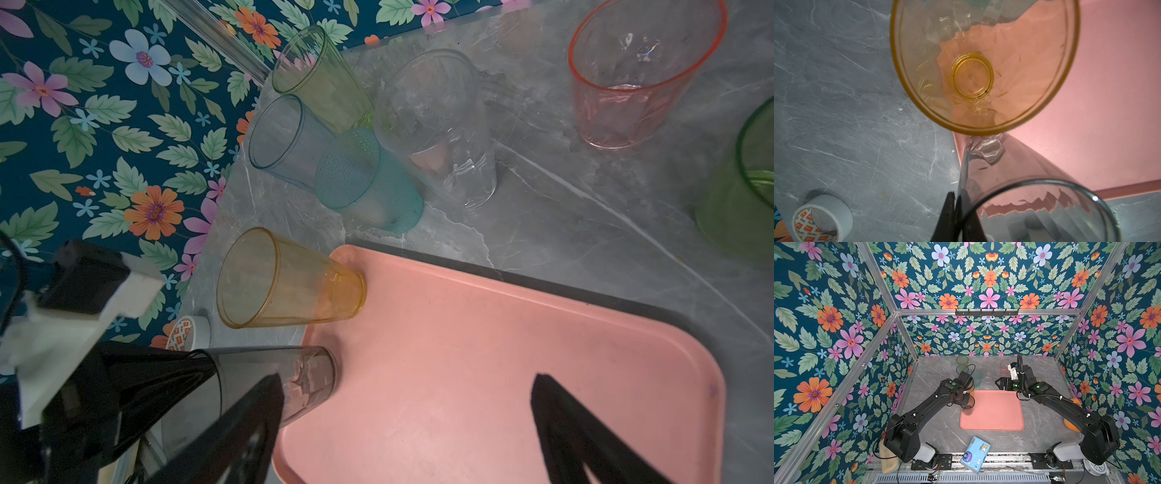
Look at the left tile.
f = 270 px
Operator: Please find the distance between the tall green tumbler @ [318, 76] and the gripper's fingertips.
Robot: 0.302 m
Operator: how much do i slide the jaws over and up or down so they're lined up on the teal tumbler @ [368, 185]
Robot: 0.028 m left, 0.017 m up
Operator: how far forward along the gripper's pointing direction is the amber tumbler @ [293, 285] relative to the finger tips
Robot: 0.131 m
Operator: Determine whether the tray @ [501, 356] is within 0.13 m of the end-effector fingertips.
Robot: no
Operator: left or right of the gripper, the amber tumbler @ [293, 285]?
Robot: left
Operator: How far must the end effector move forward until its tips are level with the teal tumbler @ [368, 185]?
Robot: 0.167 m
